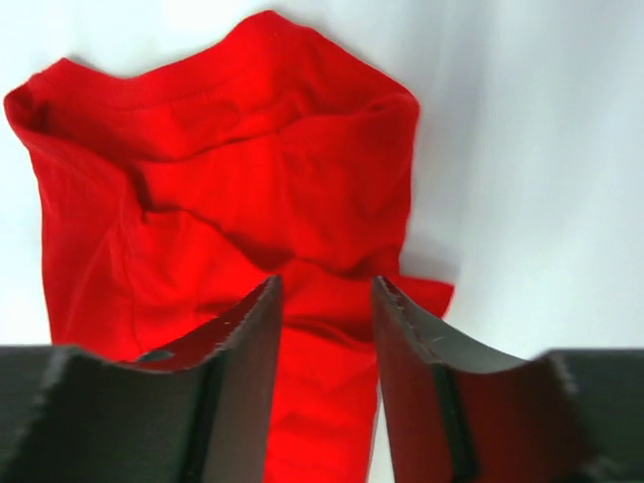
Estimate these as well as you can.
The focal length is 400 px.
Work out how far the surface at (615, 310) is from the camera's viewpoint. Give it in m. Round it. 0.16
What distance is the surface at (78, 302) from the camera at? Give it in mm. 278
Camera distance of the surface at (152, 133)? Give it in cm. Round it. 22
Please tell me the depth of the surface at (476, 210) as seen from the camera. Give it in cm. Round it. 17
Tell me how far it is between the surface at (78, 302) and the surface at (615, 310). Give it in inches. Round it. 13
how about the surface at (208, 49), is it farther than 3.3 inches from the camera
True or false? true
